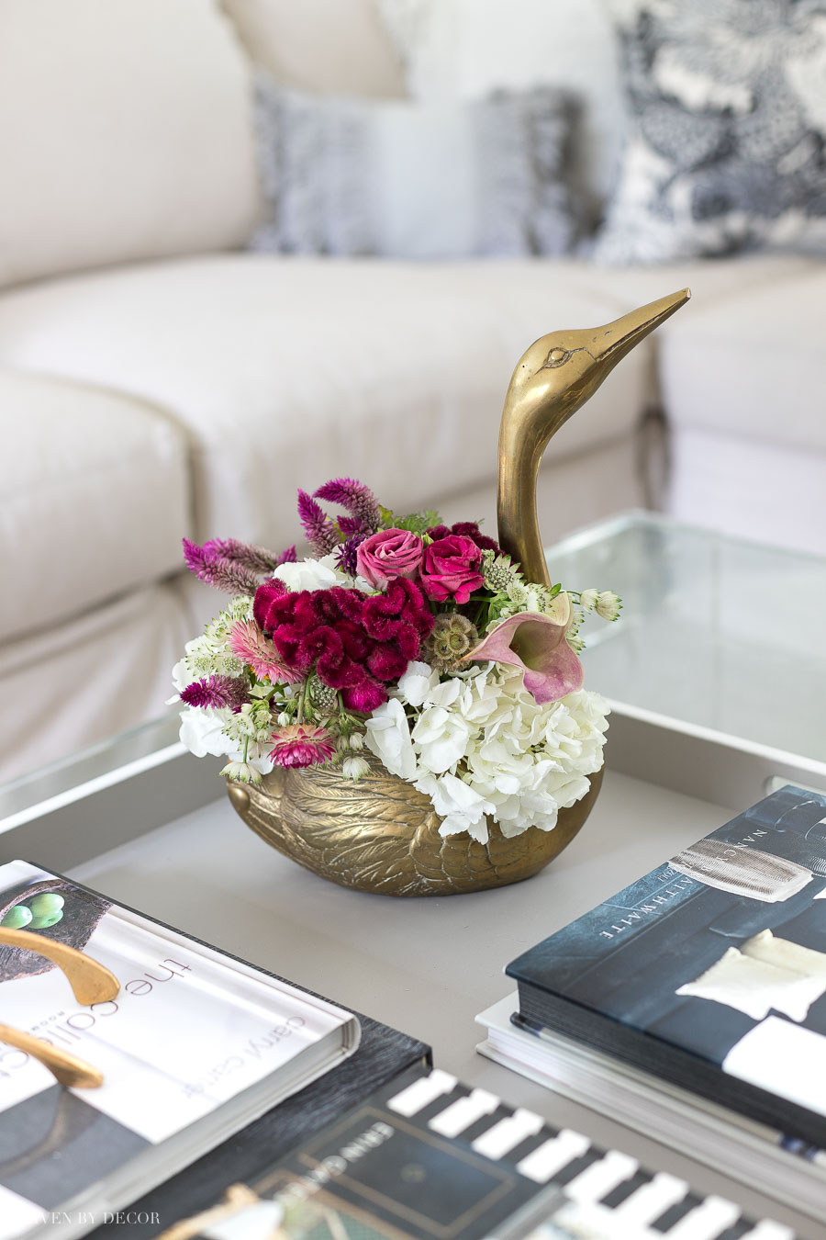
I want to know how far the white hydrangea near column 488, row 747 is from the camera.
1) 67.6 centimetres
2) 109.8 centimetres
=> 2)
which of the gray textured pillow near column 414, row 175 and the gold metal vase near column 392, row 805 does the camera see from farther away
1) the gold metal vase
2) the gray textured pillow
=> 2)
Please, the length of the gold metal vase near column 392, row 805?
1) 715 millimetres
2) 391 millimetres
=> 2)
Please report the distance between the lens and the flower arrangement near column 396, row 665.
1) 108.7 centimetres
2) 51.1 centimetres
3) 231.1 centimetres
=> 1)
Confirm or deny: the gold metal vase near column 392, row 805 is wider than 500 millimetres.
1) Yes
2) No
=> 2)
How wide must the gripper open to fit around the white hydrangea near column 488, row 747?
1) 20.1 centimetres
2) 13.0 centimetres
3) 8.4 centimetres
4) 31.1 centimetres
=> 2)
